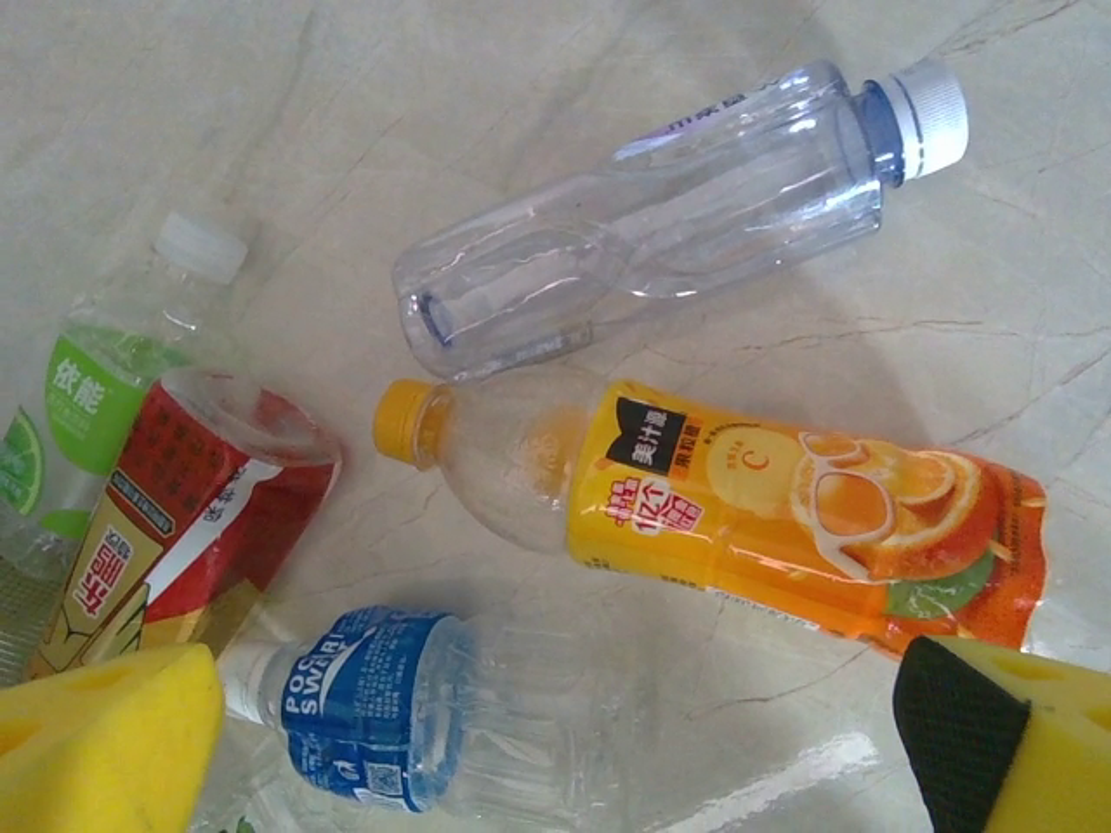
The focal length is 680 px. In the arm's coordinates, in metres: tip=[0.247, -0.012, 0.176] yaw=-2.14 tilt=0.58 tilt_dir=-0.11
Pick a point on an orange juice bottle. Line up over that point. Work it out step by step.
Orange juice bottle: at (747, 504)
Where the gripper would land: (661, 556)
Error right in the picture ~ 0.024 m
Error up in the picture ~ 0.016 m
Picture right, in the arm's axes = (cos(yaw), sin(yaw)) = (cos(-2.14), sin(-2.14)) = (-0.539, -0.842)
Picture up, in the arm's axes = (-sin(yaw), cos(yaw)) = (0.842, -0.539)
Move = error right * picture right + error up * picture up = 0.024 * (-0.539, -0.842) + 0.016 * (0.842, -0.539) = (0.001, -0.029) m
New position = tip + move = (0.247, -0.012) + (0.001, -0.029) = (0.248, -0.041) m
Distance to move = sqrt(0.001**2 + (-0.029)**2) = 0.029 m
Lined up before moving (within 0.02 m)? 0.029 >= 0.02, so no
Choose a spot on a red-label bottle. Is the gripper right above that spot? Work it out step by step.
Red-label bottle: at (193, 504)
Where the gripper would land: (661, 556)
Error right in the picture ~ -0.161 m
Error up in the picture ~ 0.014 m
Picture right, in the arm's axes = (cos(yaw), sin(yaw)) = (cos(-2.14), sin(-2.14)) = (-0.539, -0.842)
Picture up, in the arm's axes = (-sin(yaw), cos(yaw)) = (0.842, -0.539)
Move = error right * picture right + error up * picture up = -0.161 * (-0.539, -0.842) + 0.014 * (0.842, -0.539) = (0.099, 0.128) m
New position = tip + move = (0.247, -0.012) + (0.099, 0.128) = (0.346, 0.116) m
Distance to move = sqrt(0.099**2 + 0.128**2) = 0.162 m
Lined up (within 0.02 m)? 0.162 >= 0.02, so no
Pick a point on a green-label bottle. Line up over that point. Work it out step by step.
Green-label bottle: at (96, 391)
Where the gripper would land: (661, 556)
Error right in the picture ~ -0.218 m
Error up in the picture ~ 0.057 m
Picture right, in the arm's axes = (cos(yaw), sin(yaw)) = (cos(-2.14), sin(-2.14)) = (-0.539, -0.842)
Picture up, in the arm's axes = (-sin(yaw), cos(yaw)) = (0.842, -0.539)
Move = error right * picture right + error up * picture up = -0.218 * (-0.539, -0.842) + 0.057 * (0.842, -0.539) = (0.165, 0.153) m
New position = tip + move = (0.247, -0.012) + (0.165, 0.153) = (0.412, 0.141) m
Distance to move = sqrt(0.165**2 + 0.153**2) = 0.225 m
Lined up before moving (within 0.02 m)? 0.225 >= 0.02, so no
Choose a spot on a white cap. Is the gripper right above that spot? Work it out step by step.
White cap: at (934, 118)
Where the gripper would land: (661, 556)
Error right in the picture ~ 0.079 m
Error up in the picture ~ 0.124 m
Picture right, in the arm's axes = (cos(yaw), sin(yaw)) = (cos(-2.14), sin(-2.14)) = (-0.539, -0.842)
Picture up, in the arm's axes = (-sin(yaw), cos(yaw)) = (0.842, -0.539)
Move = error right * picture right + error up * picture up = 0.079 * (-0.539, -0.842) + 0.124 * (0.842, -0.539) = (0.062, -0.133) m
New position = tip + move = (0.247, -0.012) + (0.062, -0.133) = (0.309, -0.145) m
Distance to move = sqrt(0.062**2 + (-0.133)**2) = 0.147 m
Lined up (within 0.02 m)? 0.147 >= 0.02, so no
